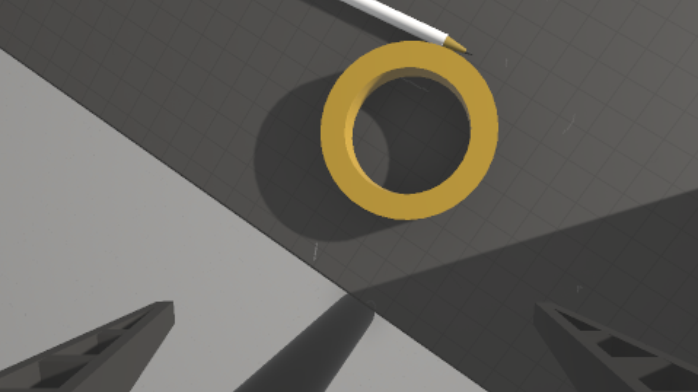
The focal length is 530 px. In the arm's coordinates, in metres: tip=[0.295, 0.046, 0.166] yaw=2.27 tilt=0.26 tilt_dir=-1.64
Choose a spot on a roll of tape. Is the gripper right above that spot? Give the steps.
Roll of tape: pixel (388, 70)
Spot straight below the gripper: (411, 248)
Gap right in the picture ≈ -0.012 m
Gap up in the picture ≈ 0.110 m
Picture right, in the arm's axes = (cos(yaw), sin(yaw)) = (cos(2.27), sin(2.27)) = (-0.644, 0.765)
Picture up, in the arm's axes = (-sin(yaw), cos(yaw)) = (-0.765, -0.644)
Move = gap right · picture right + gap up · picture up = -0.012 · (-0.644, 0.765) + 0.110 · (-0.765, -0.644) = (-0.076, -0.080) m
New position = tip + move = (0.295, 0.046) + (-0.076, -0.080) = (0.219, -0.034) m
Distance to move = √((-0.076)² + (-0.080)²) = 0.110 m
Lined up (within 0.02 m)? 0.110 ≥ 0.02, so no
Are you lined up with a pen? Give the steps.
Pen: pixel (364, 3)
Spot straight below the gripper: (411, 248)
Gap right in the picture ≈ -0.030 m
Gap up in the picture ≈ 0.156 m
Picture right, in the arm's axes = (cos(yaw), sin(yaw)) = (cos(2.27), sin(2.27)) = (-0.644, 0.765)
Picture up, in the arm's axes = (-sin(yaw), cos(yaw)) = (-0.765, -0.644)
Move = gap right · picture right + gap up · picture up = -0.030 · (-0.644, 0.765) + 0.156 · (-0.765, -0.644) = (-0.100, -0.123) m
New position = tip + move = (0.295, 0.046) + (-0.100, -0.123) = (0.195, -0.077) m
Distance to move = √((-0.100)² + (-0.123)²) = 0.159 m
Lined up (within 0.02 m)? 0.159 ≥ 0.02, so no
